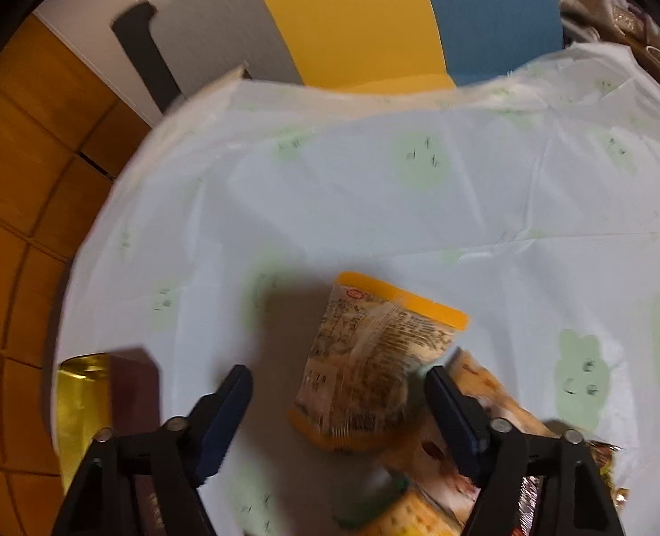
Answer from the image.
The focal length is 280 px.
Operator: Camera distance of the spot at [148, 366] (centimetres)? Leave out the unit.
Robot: 19.1
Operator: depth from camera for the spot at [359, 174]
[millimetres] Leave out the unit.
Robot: 205
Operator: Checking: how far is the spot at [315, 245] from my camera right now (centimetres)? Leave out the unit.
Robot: 18.9
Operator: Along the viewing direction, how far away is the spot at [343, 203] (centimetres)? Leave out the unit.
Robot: 19.7
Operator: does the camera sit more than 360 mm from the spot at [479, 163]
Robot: nope
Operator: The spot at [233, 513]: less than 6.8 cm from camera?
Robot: nope
